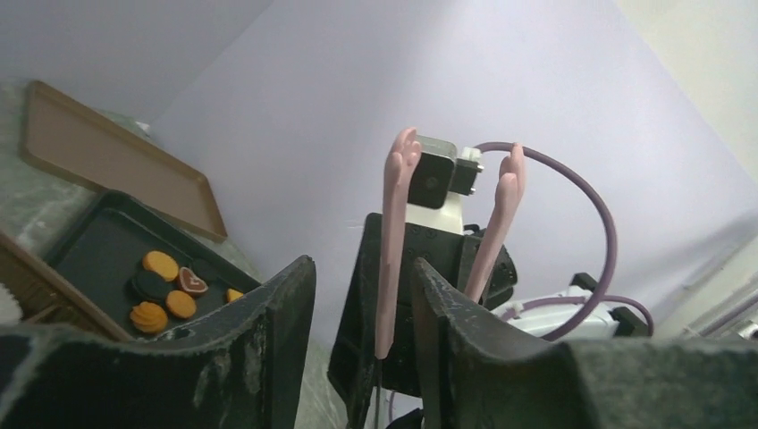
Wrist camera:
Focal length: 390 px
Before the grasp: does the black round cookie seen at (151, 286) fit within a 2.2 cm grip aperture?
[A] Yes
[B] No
B
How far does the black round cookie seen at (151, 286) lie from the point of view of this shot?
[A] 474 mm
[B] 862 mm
A
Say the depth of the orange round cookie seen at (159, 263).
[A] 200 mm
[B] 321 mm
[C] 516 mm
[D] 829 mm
C
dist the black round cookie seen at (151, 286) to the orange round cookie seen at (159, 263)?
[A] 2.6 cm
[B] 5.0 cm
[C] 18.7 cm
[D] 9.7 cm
B
